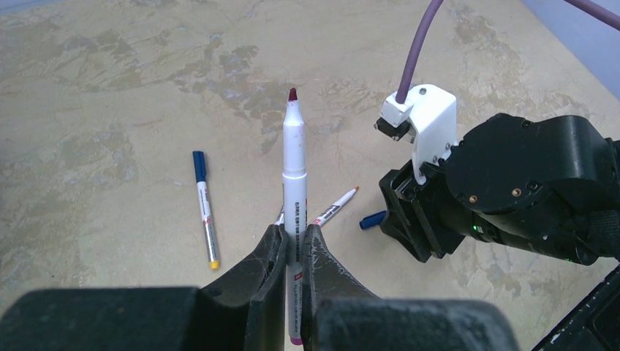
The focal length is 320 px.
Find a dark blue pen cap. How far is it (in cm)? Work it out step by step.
Position in the image: (199, 155)
Edges: (198, 151), (202, 181)
Apparent span = √((202 − 198)² + (181 − 151)²) = 30 px
True span ≈ 3.7 cm
Depth = focal length × true span / apparent span = 320 × 3.7 / 30 = 39.5 cm
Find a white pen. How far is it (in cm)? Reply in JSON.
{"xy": [293, 134], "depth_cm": 11.4}
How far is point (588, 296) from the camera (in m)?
0.397
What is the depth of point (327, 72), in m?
0.458
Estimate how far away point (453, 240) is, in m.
0.294
